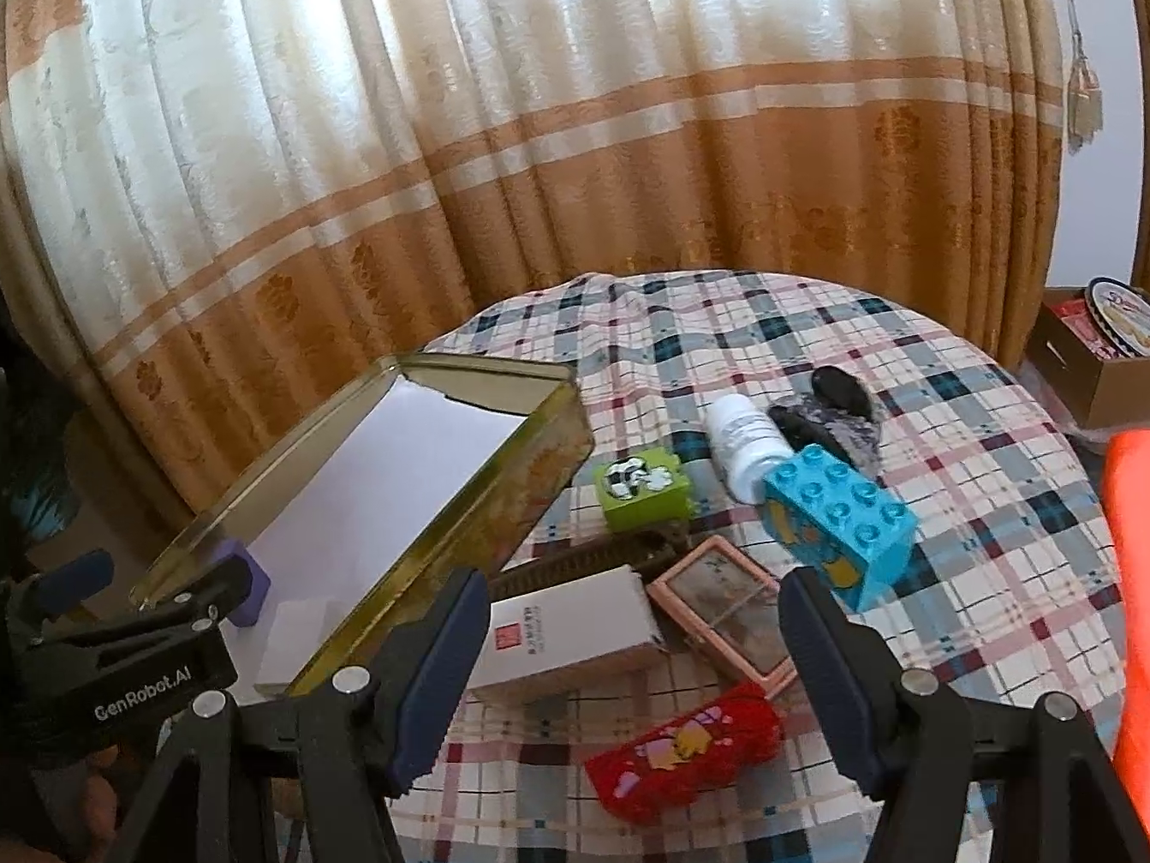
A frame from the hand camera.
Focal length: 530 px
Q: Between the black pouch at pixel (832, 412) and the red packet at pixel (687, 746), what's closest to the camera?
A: the red packet
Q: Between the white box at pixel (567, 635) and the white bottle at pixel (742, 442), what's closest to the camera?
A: the white box
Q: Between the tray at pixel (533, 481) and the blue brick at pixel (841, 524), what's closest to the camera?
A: the blue brick
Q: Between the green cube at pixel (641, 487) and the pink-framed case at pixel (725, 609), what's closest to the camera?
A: the pink-framed case
